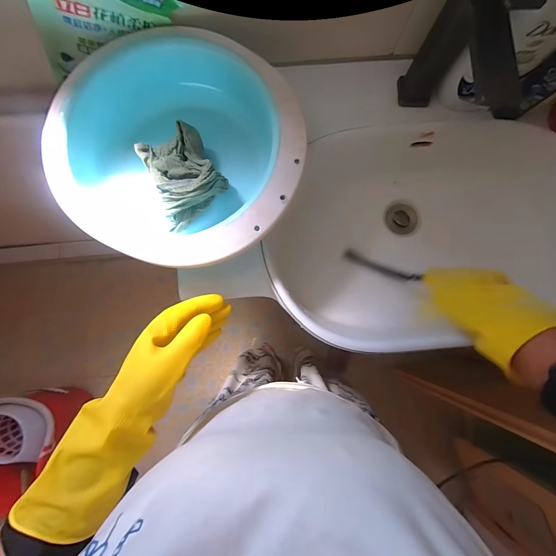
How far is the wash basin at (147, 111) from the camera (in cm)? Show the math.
Endpoints: (41, 145), (305, 145)
Physical span ≈ 37.5 cm
Span in pixels = 305 − 41 = 264 px
Focal length ≈ 280 px
Depth = focal length × physical span / span in pixels = 280 × 37.5 / 264 = 39.8 cm
